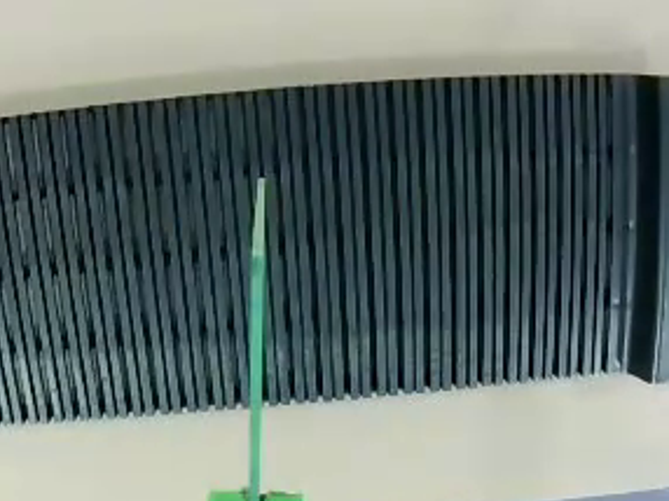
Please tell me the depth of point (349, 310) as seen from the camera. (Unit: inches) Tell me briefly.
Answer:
Maybe 18.3 in.
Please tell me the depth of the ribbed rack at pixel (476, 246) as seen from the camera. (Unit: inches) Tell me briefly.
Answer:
Maybe 18.4 in.
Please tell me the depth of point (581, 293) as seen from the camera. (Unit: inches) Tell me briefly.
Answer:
Maybe 19.0 in.
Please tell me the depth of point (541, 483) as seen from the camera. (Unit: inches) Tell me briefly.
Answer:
Maybe 20.8 in.
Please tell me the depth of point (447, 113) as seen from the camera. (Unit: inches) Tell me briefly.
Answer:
Maybe 17.7 in.
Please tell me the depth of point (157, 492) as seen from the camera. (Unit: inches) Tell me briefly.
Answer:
Maybe 19.7 in.
